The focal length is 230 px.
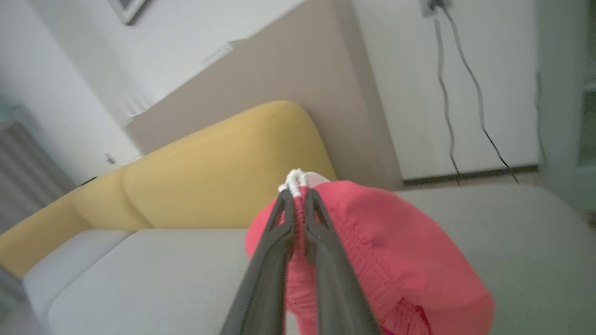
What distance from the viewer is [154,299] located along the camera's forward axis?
64.4 cm

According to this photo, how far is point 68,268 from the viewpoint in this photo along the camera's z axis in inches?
48.51

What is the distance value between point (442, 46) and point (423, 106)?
22.3 cm

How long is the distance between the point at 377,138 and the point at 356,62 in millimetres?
270

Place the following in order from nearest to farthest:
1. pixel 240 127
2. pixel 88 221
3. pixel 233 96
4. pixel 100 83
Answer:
pixel 240 127 → pixel 233 96 → pixel 100 83 → pixel 88 221

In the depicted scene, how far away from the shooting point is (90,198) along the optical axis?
5.864 feet

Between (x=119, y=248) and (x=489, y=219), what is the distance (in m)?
1.498

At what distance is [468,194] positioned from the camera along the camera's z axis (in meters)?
0.501

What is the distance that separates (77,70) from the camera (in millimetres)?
1355

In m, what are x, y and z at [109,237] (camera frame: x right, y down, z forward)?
(-1.196, 0.385, 1.402)

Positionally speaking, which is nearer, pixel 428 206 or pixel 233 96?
pixel 428 206

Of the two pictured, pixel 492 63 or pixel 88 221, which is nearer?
pixel 492 63

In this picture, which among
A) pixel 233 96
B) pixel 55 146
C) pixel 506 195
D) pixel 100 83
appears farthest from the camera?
pixel 55 146

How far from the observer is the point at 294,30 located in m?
0.722

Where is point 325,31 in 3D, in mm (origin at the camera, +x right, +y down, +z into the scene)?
(83, -448, 690)

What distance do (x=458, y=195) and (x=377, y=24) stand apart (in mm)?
714

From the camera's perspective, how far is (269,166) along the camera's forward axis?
2.195 feet

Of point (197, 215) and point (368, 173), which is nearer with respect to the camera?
point (368, 173)

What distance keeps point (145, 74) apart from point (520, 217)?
1943mm

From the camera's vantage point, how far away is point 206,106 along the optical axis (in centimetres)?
108.2

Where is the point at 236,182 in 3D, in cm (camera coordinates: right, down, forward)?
(-20.5, 1.7, 75.9)

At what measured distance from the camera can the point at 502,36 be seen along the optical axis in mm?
709

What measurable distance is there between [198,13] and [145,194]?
97.1 cm
